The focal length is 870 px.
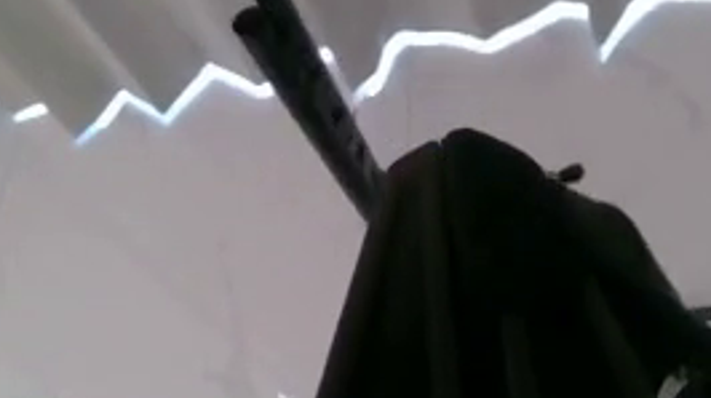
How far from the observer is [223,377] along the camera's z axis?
127.4 centimetres

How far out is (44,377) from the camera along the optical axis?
1.369 meters

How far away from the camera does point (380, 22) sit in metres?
1.402

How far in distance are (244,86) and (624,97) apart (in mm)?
630

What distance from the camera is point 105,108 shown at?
1.564 meters

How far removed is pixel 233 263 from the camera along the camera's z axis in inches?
53.52

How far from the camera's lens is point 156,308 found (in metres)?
1.363

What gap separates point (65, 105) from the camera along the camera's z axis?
5.042 ft

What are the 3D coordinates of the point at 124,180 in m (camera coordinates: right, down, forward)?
(-0.395, -0.032, 1.504)

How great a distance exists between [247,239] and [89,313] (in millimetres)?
281

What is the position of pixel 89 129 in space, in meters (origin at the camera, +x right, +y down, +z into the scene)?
(-0.476, -0.125, 1.577)

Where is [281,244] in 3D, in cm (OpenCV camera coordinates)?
(-11.2, 7.0, 134.9)

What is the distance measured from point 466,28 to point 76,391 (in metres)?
0.829

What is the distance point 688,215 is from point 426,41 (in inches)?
20.06

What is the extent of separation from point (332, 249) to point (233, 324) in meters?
0.185

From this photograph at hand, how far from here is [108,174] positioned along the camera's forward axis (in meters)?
1.518

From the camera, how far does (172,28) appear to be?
1.430 meters
